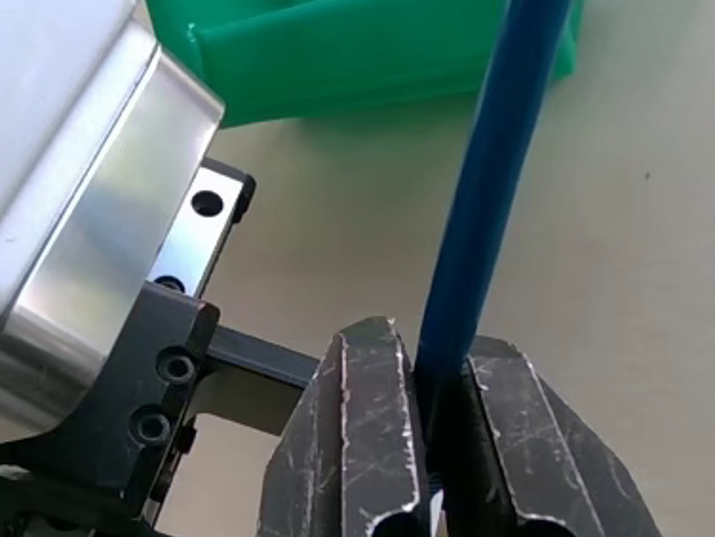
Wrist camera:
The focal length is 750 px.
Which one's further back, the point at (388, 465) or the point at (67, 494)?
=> The point at (67, 494) sits farther back.
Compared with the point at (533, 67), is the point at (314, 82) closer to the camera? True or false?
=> false
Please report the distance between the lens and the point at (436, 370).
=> Close to 7.9 centimetres.
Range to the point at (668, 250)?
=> Around 15.3 centimetres.
